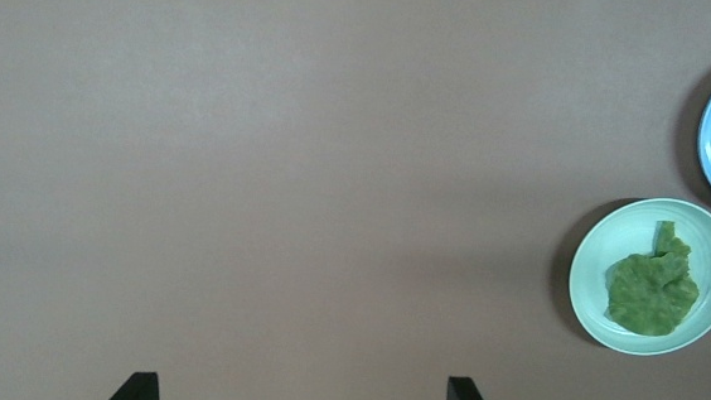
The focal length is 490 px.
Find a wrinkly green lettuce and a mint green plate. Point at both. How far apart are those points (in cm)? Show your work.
Wrinkly green lettuce: pixel (653, 292), depth ≈ 59.8 cm
Mint green plate: pixel (625, 232), depth ≈ 59.9 cm
Gap in the image plane ≈ 8.1 cm
Depth gap = 59.9 − 59.8 = 0.1 cm
Straight-line distance = √(gap in the image plane² + depth gap²) = √(8.1² + 0.1²) = 8.1 cm
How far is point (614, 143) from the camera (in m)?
0.588
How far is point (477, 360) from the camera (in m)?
0.644
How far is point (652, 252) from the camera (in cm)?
60.3
